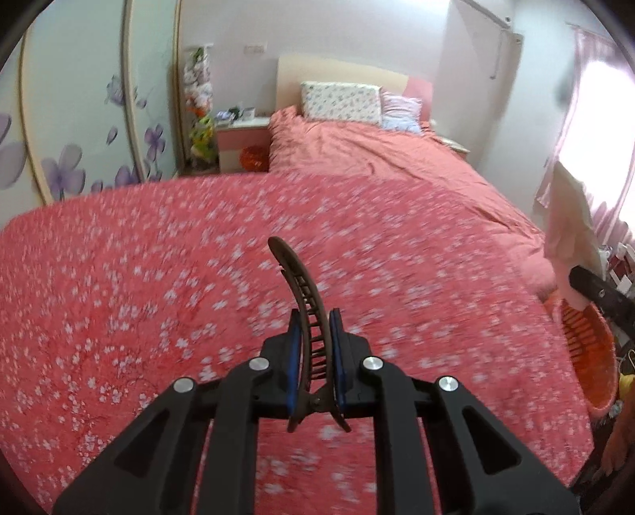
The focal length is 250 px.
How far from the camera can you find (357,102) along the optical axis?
66.57 inches

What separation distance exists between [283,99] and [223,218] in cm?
188.7

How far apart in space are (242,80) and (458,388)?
7.360ft

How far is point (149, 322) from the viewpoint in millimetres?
178

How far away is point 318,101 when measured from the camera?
1630mm

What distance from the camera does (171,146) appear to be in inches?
63.55

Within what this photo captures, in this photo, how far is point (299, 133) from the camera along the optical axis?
1.370 meters

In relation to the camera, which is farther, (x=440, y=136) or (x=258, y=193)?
(x=440, y=136)

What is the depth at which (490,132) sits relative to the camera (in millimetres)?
2218

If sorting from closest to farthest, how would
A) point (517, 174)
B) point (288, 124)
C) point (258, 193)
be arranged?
point (258, 193) → point (288, 124) → point (517, 174)

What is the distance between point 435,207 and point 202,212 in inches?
14.35

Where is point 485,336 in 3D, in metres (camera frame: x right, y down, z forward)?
(0.175, 0.082, 0.204)

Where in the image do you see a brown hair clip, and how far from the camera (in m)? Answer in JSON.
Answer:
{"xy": [303, 301], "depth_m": 0.112}

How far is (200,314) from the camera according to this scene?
0.194 meters

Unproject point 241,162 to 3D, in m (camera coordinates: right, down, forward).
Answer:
(-0.562, -0.699, 1.664)

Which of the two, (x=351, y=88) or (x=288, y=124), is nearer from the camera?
(x=288, y=124)

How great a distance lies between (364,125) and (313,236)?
1.829 metres

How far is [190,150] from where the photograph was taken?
70.61 inches
